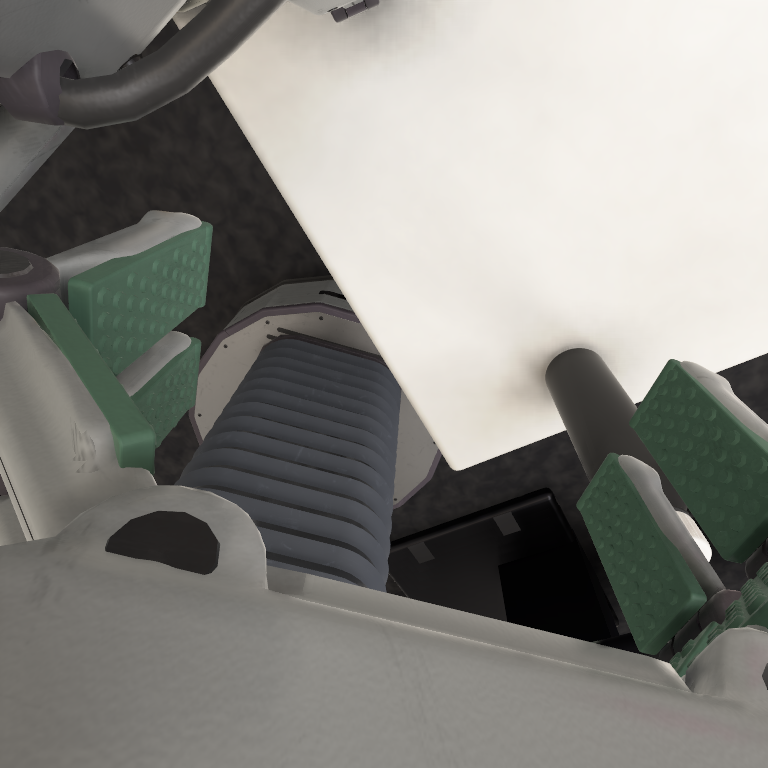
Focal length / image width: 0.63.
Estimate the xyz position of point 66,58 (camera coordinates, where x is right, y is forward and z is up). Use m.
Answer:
(-0.042, 0.065, 0.043)

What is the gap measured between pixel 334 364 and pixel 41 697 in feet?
3.070

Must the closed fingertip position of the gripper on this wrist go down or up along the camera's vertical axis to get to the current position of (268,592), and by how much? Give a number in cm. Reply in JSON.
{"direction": "down", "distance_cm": 1.6}

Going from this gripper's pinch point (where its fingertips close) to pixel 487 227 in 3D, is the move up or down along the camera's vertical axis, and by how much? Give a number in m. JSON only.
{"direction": "up", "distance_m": 0.099}

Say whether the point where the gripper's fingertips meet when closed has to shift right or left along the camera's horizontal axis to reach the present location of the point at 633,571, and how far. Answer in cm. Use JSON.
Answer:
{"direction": "right", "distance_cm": 4.9}

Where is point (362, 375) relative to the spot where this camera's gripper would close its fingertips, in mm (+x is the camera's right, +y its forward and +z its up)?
(-50, 830, 16)

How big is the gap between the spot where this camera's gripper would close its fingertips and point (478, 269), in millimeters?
219

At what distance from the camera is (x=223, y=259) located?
3.972 ft

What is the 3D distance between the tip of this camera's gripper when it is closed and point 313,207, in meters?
0.223

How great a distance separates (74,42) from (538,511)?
1.556 m

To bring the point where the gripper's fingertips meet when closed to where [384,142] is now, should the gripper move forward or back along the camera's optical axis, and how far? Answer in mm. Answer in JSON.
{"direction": "forward", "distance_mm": 165}

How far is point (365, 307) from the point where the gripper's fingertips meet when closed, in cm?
22.4

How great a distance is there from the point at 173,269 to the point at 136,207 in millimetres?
1256

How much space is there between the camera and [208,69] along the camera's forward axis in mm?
70

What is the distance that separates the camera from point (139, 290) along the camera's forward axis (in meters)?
0.087

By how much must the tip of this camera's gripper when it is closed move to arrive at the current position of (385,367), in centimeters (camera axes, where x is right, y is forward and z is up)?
(-0.6, 87.8, 3.3)

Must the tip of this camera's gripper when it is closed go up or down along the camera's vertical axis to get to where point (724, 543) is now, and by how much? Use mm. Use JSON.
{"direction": "down", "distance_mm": 30}

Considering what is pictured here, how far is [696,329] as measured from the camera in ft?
1.107

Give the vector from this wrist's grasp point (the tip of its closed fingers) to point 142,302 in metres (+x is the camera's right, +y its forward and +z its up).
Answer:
(-0.052, -0.040, 0.014)

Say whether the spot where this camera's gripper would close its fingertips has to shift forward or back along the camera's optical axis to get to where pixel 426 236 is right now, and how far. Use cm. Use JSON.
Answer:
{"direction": "forward", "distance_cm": 19.0}
